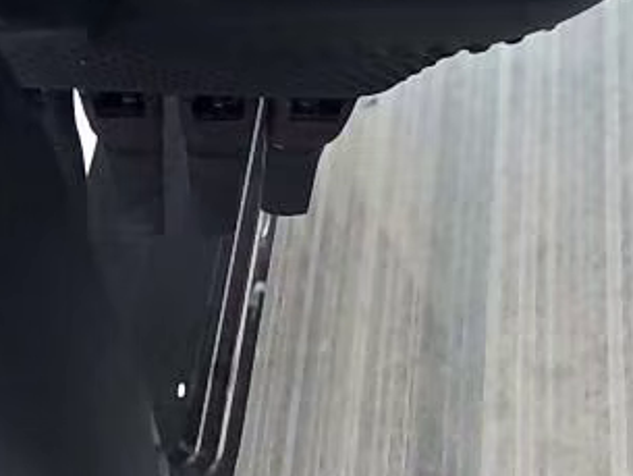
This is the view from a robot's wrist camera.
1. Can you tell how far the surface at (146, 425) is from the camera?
8.4 cm.
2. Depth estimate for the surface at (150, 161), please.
12.7 cm.
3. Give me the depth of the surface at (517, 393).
69.7 cm.
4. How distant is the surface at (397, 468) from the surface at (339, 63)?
72.8 cm.
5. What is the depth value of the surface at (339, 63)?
7.6 cm.
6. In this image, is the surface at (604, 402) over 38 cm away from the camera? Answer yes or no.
Yes.
